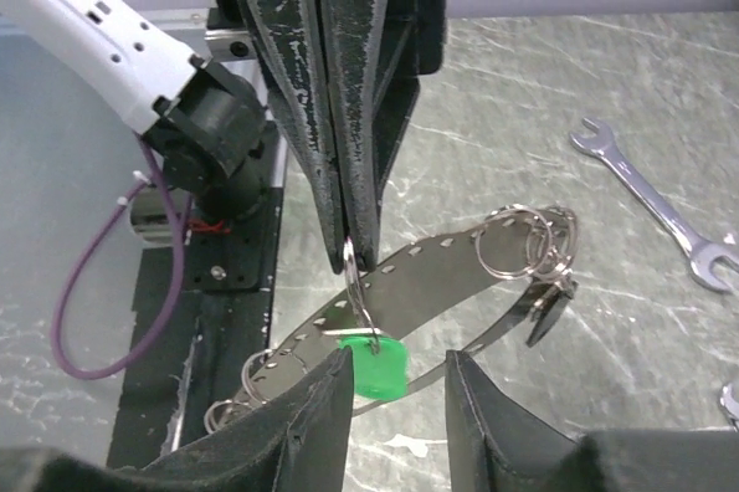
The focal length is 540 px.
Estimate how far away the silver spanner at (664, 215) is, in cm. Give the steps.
True span ≈ 18.4 cm
Opposite edges: (583, 135), (713, 264)
Span in the image = √((713 − 583)² + (264 − 135)²) = 183 px
Depth = focal length × true span ÷ span in the image = 540 × 18.4 ÷ 183 = 54.3 cm
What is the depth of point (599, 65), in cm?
61.7
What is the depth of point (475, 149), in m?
0.566
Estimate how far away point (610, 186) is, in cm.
54.3
